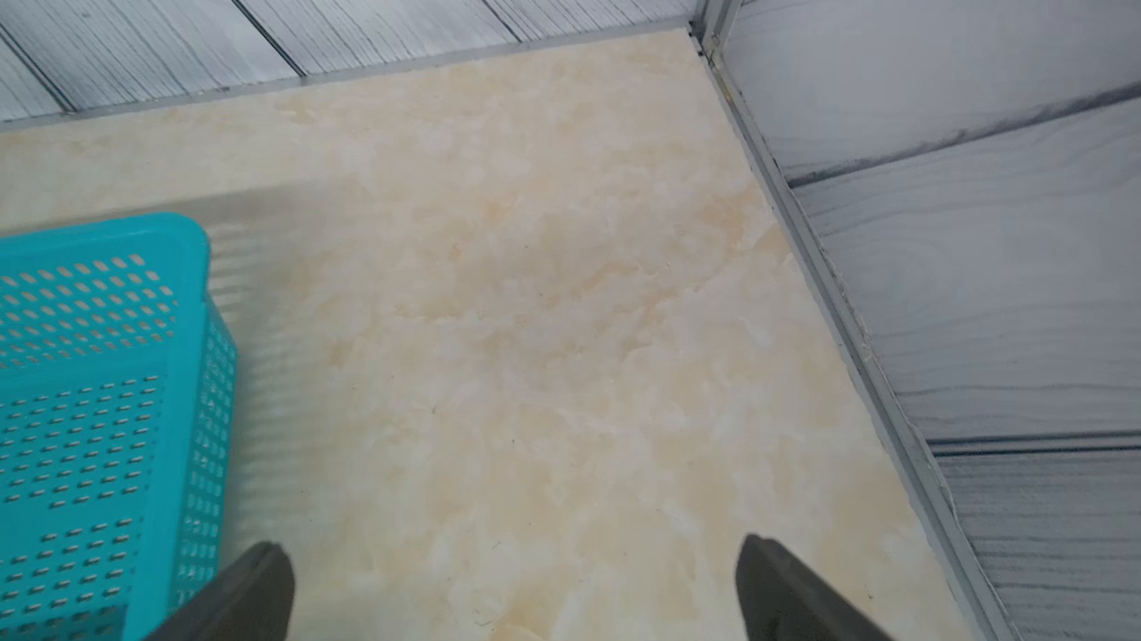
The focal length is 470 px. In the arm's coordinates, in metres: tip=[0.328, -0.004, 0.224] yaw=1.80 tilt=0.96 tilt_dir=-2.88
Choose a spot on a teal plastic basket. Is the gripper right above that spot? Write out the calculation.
Teal plastic basket: pixel (46, 351)
Going straight down, the gripper lands at: (531, 552)
Offset right in the picture ≈ -0.333 m
Offset up in the picture ≈ 0.109 m
Picture right, in the arm's axes = (cos(yaw), sin(yaw)) = (cos(1.80), sin(1.80)) = (-0.227, 0.974)
Picture up, in the arm's axes = (-sin(yaw), cos(yaw)) = (-0.974, -0.227)
Move = offset right × picture right + offset up × picture up = -0.333 × (-0.227, 0.974) + 0.109 × (-0.974, -0.227) = (-0.031, -0.349) m
New position = tip + move = (0.328, -0.004) + (-0.031, -0.349) = (0.297, -0.353) m
Length of the move = √((-0.031)² + (-0.349)²) = 0.350 m
Lined up (within 0.02 m)? 0.350 ≥ 0.02, so no
